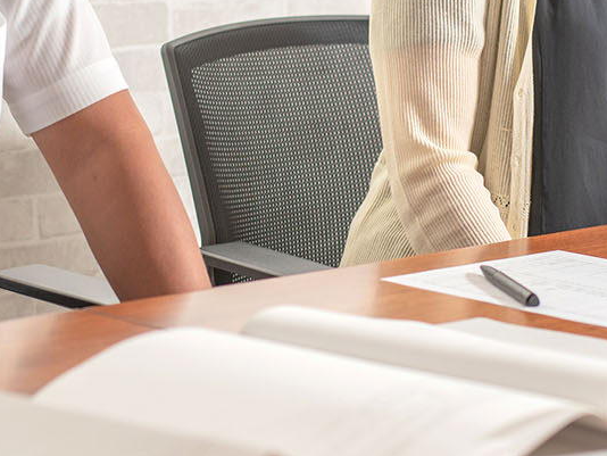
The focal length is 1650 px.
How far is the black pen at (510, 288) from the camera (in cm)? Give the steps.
Opposite edges: (479, 265), (539, 305)
Real size parallel to the image plane ≈ 5.8 cm
Apparent size = √((539 - 479)² + (305 - 265)²) = 72 px
Depth = focal length · real size / apparent size = 1650 · 5.8 / 72 = 132.9 cm
